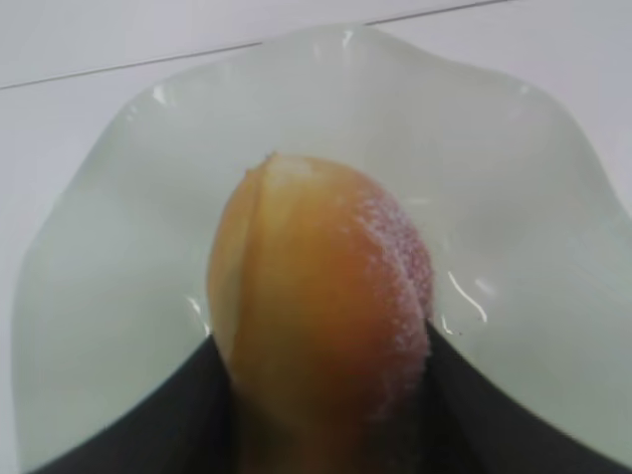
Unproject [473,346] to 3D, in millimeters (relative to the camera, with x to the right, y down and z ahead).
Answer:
(63, 44, 201)

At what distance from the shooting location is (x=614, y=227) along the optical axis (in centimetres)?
18.7

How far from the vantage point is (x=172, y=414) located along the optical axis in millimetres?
78

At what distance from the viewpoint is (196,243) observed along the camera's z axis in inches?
8.15

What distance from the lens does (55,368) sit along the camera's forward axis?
212 millimetres

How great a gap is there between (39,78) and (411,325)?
8.74 inches

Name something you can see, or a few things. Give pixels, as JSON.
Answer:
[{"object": "bread", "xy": [320, 299]}]

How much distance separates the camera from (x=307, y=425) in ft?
0.28

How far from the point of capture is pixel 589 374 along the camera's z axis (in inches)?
7.26

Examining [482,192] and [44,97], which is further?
[44,97]

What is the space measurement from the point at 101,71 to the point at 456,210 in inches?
6.80

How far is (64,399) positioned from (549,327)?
0.20m

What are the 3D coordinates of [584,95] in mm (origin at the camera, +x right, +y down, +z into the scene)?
(110, -58, 204)

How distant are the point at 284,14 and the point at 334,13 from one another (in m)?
0.02

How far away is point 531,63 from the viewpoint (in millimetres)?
206

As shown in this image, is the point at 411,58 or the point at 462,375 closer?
the point at 462,375

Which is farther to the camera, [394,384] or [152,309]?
[152,309]

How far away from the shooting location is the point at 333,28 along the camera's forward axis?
0.707 feet
